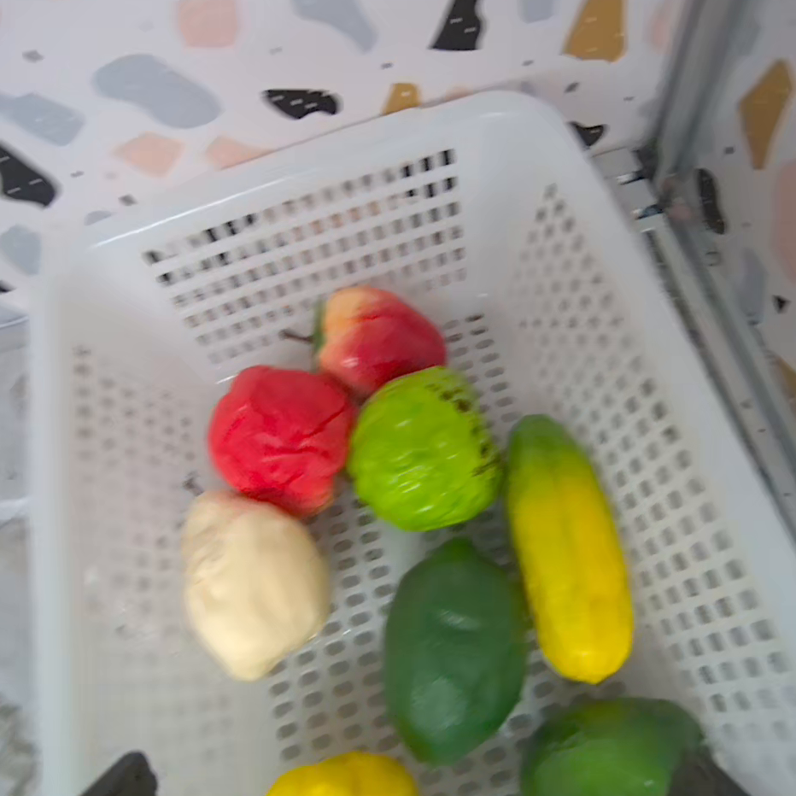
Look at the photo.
**If the robot exchanged the positions of the lumpy green fruit @ (605,755) and the wrinkled green-yellow fruit @ (422,464), would the wrinkled green-yellow fruit @ (422,464) appear on the left or right of the lumpy green fruit @ (605,755)?**
Right.

**Trading the positions of the long green-yellow fruit @ (576,577) and the wrinkled green-yellow fruit @ (422,464), which of them, the wrinkled green-yellow fruit @ (422,464) or the long green-yellow fruit @ (576,577), moves to the left?**
The long green-yellow fruit.

**Want the lumpy green fruit @ (605,755) closer to the image centre? Push it from which side, left or right?**
Right.

